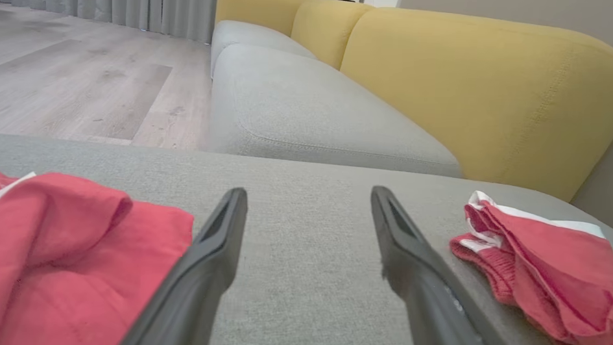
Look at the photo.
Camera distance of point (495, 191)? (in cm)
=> 52.5
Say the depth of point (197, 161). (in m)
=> 0.366
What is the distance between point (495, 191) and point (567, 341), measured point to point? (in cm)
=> 35.8
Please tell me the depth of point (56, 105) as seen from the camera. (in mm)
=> 1209
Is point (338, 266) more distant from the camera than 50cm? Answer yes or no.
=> No.
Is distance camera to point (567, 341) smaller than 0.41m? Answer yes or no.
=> Yes.
